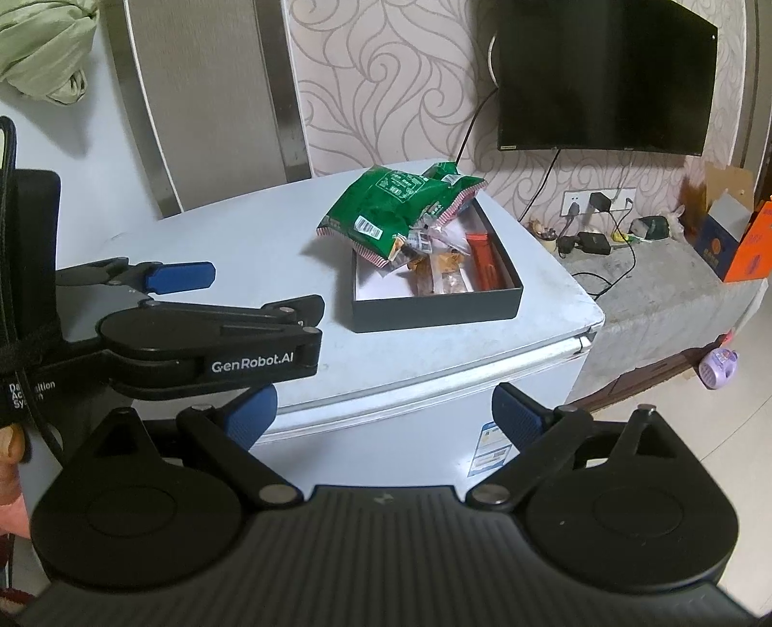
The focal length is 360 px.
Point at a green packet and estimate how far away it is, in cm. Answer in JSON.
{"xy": [376, 214], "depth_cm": 37.6}
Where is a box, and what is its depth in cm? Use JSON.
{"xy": [384, 301], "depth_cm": 33.9}
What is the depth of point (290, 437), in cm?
31.6
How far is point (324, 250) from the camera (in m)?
0.486
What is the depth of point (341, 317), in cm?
38.4
